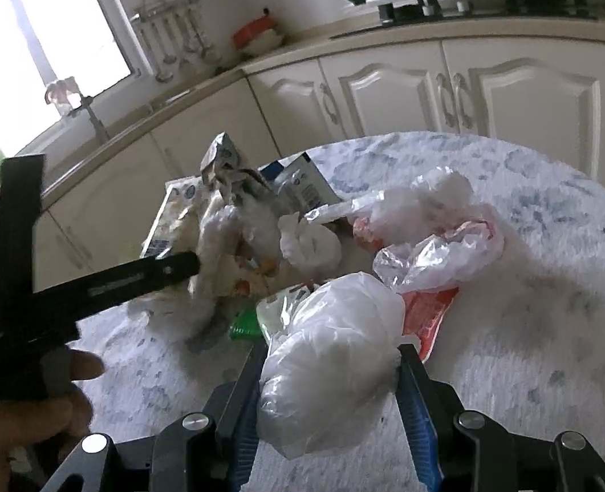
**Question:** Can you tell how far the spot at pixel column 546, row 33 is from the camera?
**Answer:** Around 17.9 in.

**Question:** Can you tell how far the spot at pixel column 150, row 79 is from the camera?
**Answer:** Around 58.5 in.

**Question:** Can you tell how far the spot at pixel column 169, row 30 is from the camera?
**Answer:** Around 57.2 in.

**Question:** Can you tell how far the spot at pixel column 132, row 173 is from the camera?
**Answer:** Around 40.9 in.

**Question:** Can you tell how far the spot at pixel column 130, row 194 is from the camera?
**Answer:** Around 41.5 in.

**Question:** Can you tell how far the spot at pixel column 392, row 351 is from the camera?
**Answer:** Around 4.2 in.

